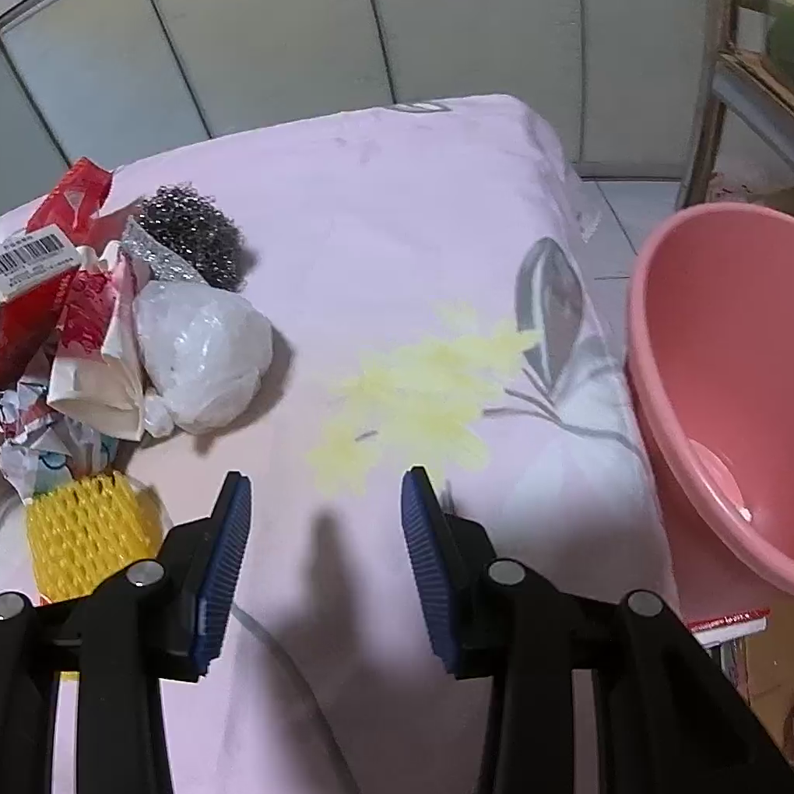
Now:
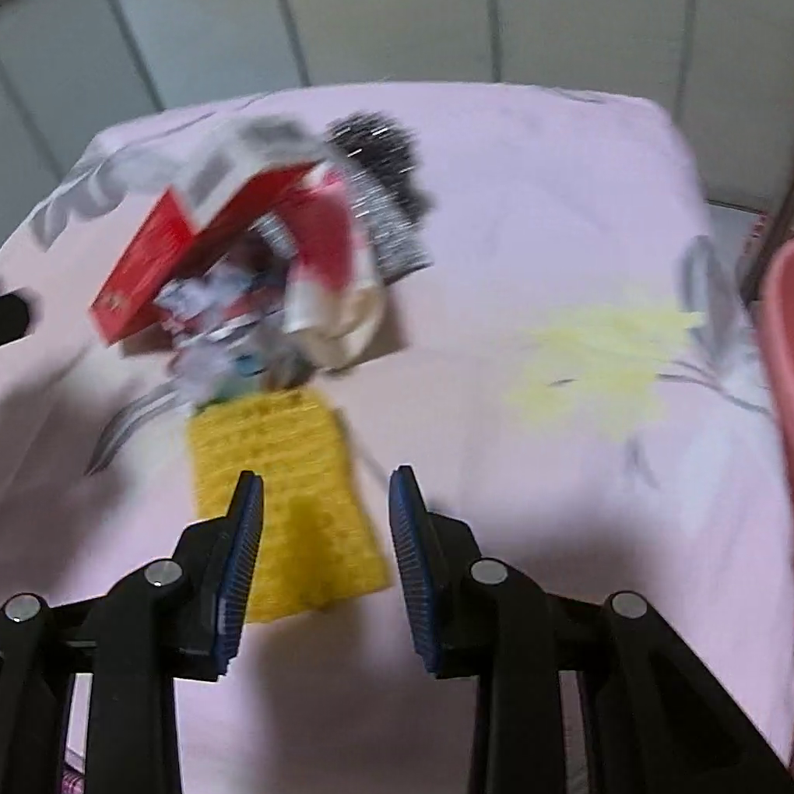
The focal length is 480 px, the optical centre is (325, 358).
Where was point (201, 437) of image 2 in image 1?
[34, 525]
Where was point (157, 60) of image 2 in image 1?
[64, 127]
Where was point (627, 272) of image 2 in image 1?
[454, 298]
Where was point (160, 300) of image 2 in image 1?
out of view
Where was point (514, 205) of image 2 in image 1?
[337, 246]
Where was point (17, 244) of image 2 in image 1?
out of view
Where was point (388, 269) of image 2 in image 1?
hidden
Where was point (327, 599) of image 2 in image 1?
hidden
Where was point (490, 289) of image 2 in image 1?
[300, 343]
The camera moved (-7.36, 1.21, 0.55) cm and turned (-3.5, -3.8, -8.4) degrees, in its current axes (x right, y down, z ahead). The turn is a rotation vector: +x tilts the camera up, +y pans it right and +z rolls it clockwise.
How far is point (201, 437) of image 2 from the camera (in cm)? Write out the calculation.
Same point in image 1: (34, 525)
Lens distortion: too large to triangulate
Estimated depth ≈ 17.0 cm
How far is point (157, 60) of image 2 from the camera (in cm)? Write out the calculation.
Same point in image 1: (64, 127)
Lens distortion: too large to triangulate
Estimated depth ≈ 90.2 cm
